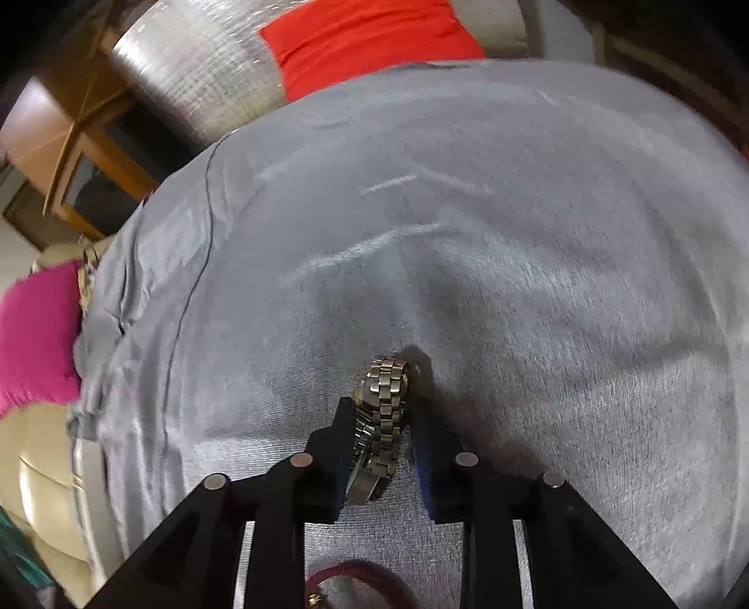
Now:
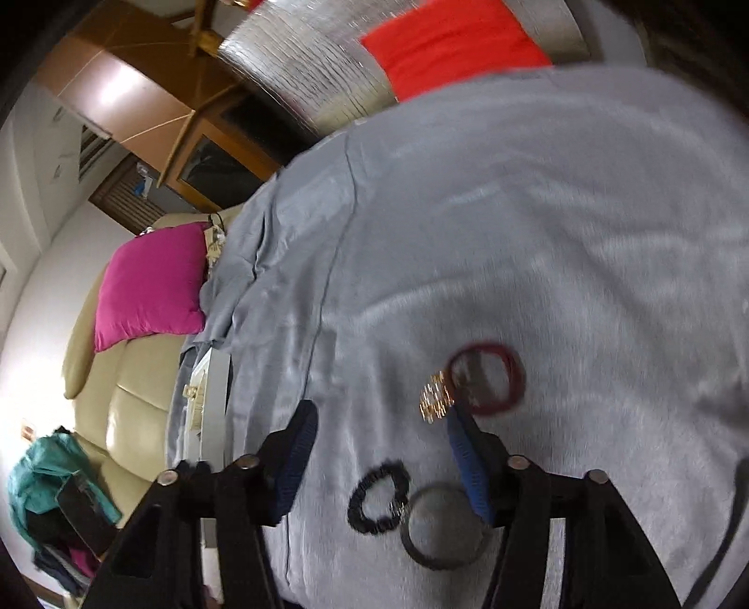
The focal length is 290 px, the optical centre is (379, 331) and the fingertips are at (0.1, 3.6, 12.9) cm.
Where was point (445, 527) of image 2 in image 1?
out of view
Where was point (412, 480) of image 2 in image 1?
out of view
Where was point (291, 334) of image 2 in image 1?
[140, 446]
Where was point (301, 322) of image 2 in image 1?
[147, 430]
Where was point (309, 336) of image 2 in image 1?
[156, 454]
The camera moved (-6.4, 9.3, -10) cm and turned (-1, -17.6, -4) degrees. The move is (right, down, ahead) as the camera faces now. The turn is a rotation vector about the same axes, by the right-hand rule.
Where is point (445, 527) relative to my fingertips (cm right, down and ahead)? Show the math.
Same point in image 1: out of view, so can't triangulate
Depth by eye ≈ 15.8 cm
Right of the camera ≈ 4.5 cm
Down from the camera ≈ 13.2 cm
From the fingertips = (right, down, depth) - fingertips = (4.5, 13.2, 15.8) - (0.1, 3.6, 12.9) = (4.4, 9.6, 2.9) cm
Would closing now pinch that exact spot? no
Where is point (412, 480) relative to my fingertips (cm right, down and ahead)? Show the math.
Same point in image 1: out of view, so can't triangulate
Depth by eye ≈ 19.0 cm
Right of the camera ≈ 2.4 cm
Down from the camera ≈ 10.9 cm
From the fingertips = (right, down, depth) - fingertips = (2.4, 10.9, 19.0) - (0.1, 3.6, 12.9) = (2.3, 7.3, 6.1) cm
Would closing now pinch that exact spot? no
